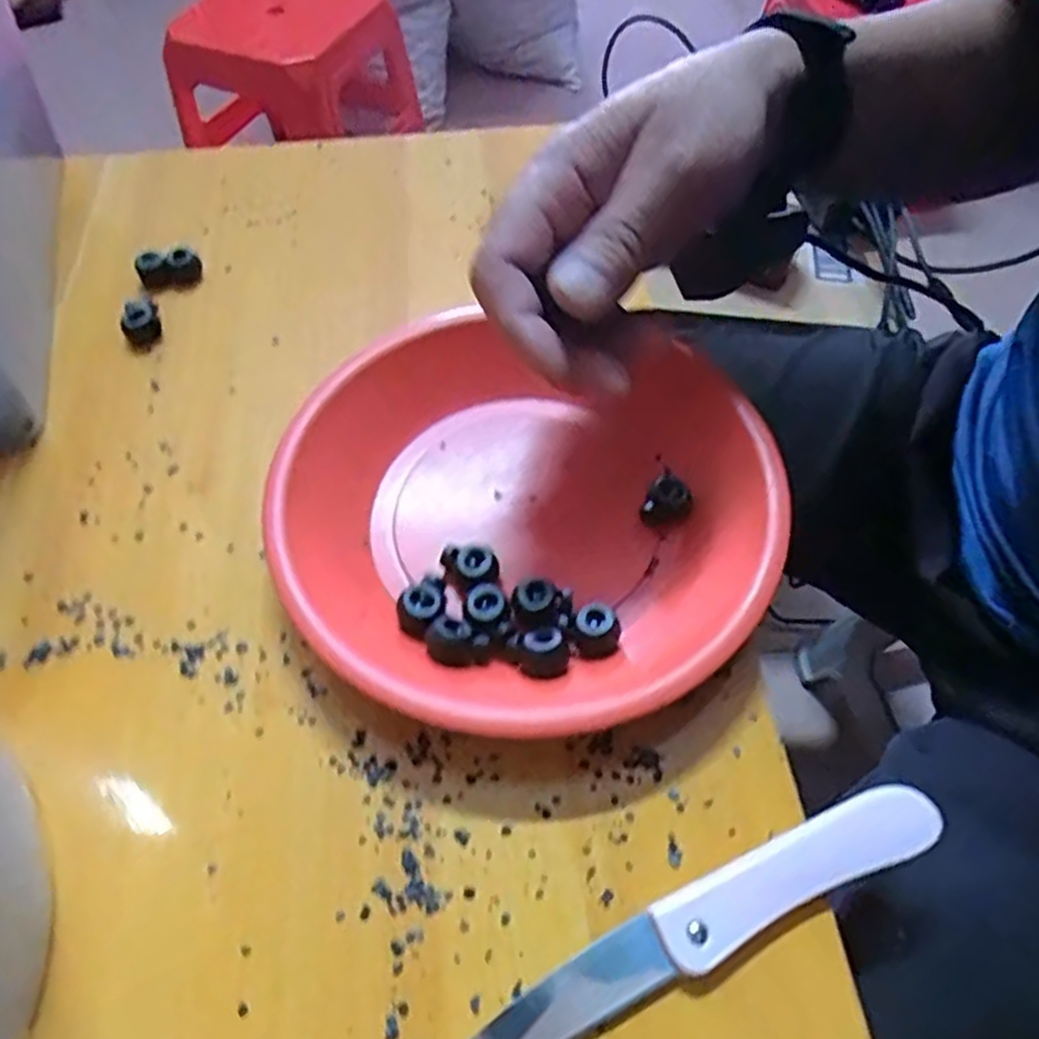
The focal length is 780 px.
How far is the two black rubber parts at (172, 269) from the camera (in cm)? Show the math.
Edge pixels: (137, 274), (203, 265)
Real size ≈ 3.5 cm
Apparent size = √((203 − 137)² + (274 − 265)²) = 67 px
Depth = focal length × real size ÷ apparent size = 780 × 3.5 ÷ 67 = 40.7 cm
